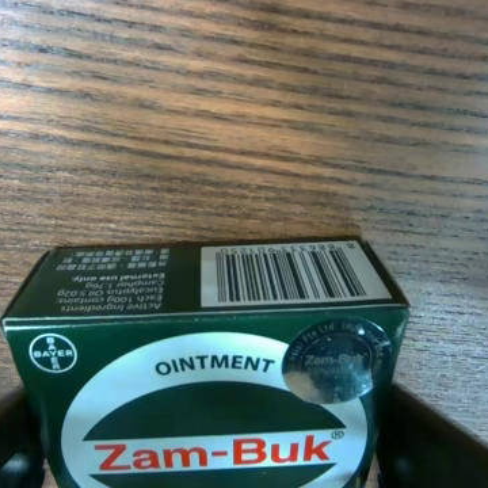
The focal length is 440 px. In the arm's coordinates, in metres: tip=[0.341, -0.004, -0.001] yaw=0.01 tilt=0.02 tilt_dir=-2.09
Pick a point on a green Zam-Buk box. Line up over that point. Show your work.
Green Zam-Buk box: at (206, 351)
Spot straight below the gripper: (211, 400)
Error right in the image: about -0.001 m
Error up in the image: about 0.026 m
Image right, in the arm's axes = (cos(yaw), sin(yaw)) = (cos(0.01), sin(0.01)) = (1.000, 0.010)
Image up, in the arm's axes = (-sin(yaw), cos(yaw)) = (-0.010, 1.000)
Move = error right * image right + error up * image up = -0.001 * (1.000, 0.010) + 0.026 * (-0.010, 1.000) = (-0.001, 0.026) m
Goal = tip + move = (0.341, -0.004) + (-0.001, 0.026) = (0.340, 0.022) m
Distance to move = sqrt((-0.001)^2 + 0.026^2) = 0.026 m
Lined up before the move (within 0.02 m)? 0.026 >= 0.02, so no
